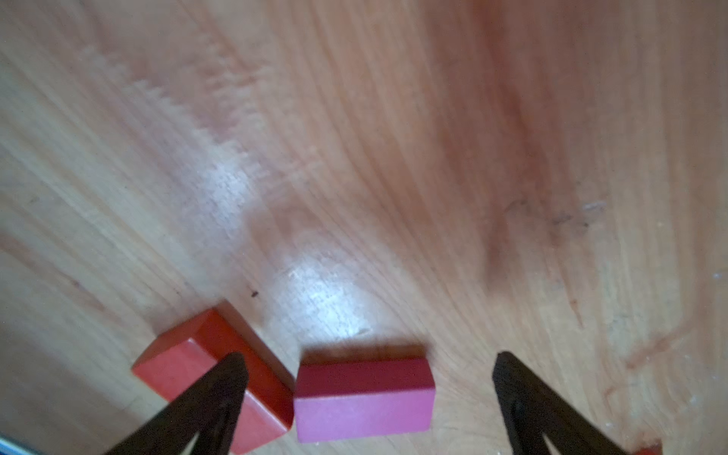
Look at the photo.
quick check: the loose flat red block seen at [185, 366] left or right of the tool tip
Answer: Left, as far as I can tell.
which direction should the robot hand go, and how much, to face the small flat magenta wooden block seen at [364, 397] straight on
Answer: Jog 2 millimeters to the left and 24 millimeters down.
